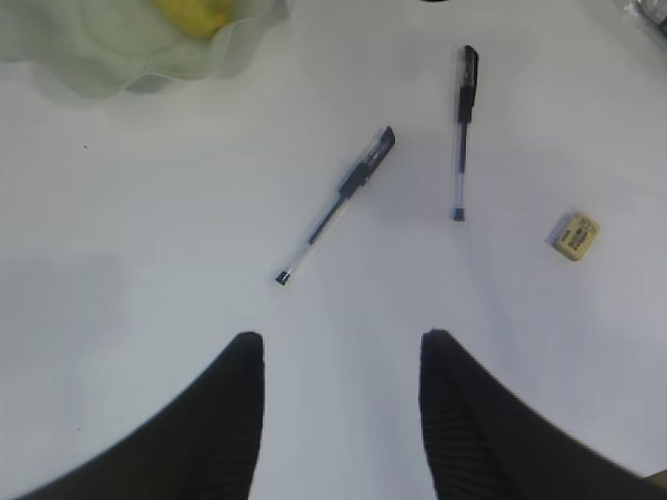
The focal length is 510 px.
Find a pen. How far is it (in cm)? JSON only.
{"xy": [383, 143], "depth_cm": 40.5}
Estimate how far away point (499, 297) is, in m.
0.391
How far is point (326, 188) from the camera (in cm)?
39.9
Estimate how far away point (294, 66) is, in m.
0.421
